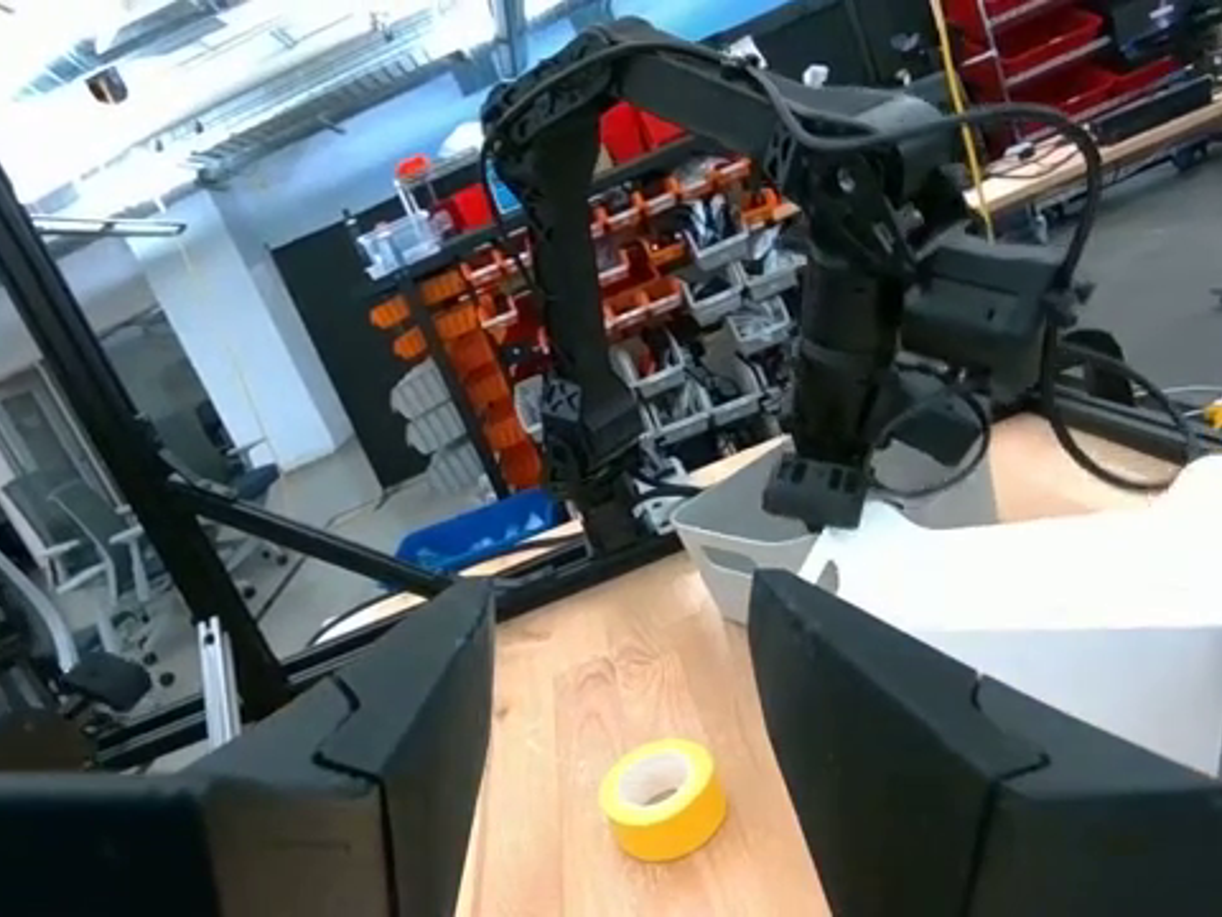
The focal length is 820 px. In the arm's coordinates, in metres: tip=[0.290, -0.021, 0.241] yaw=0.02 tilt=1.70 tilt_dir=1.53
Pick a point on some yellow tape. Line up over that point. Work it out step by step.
Yellow tape: at (658, 790)
Spot straight below the gripper: below the image
Error right in the image ~ -0.040 m
Error up in the image ~ 0.287 m
Image right, in the arm's axes = (cos(yaw), sin(yaw)) = (cos(0.02), sin(0.02)) = (1.000, 0.020)
Image up, in the arm's axes = (-sin(yaw), cos(yaw)) = (-0.020, 1.000)
Move = error right * image right + error up * image up = -0.040 * (1.000, 0.020) + 0.287 * (-0.020, 1.000) = (-0.046, 0.286) m
Goal = tip + move = (0.290, -0.021) + (-0.046, 0.286) = (0.244, 0.265) m
Length of the move = sqrt((-0.046)**2 + 0.286**2) = 0.290 m
Lined up before the move (within 0.02 m)? 0.290 >= 0.02, so no
